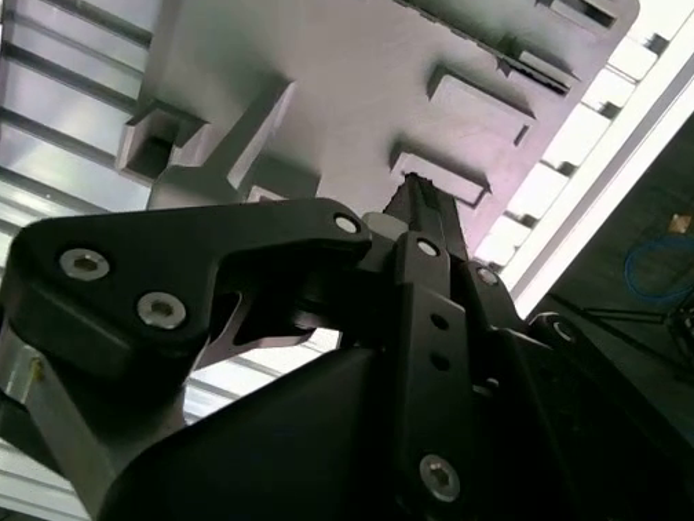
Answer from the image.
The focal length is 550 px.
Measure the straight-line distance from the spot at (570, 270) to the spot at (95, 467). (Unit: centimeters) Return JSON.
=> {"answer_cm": 137.3}
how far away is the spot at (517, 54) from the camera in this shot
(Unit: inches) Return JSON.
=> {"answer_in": 10.7}
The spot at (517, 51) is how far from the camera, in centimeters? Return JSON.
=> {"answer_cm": 27.2}
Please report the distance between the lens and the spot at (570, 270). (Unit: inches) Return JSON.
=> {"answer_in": 51.7}
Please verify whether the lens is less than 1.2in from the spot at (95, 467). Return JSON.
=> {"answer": false}
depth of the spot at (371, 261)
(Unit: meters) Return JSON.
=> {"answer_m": 0.120}
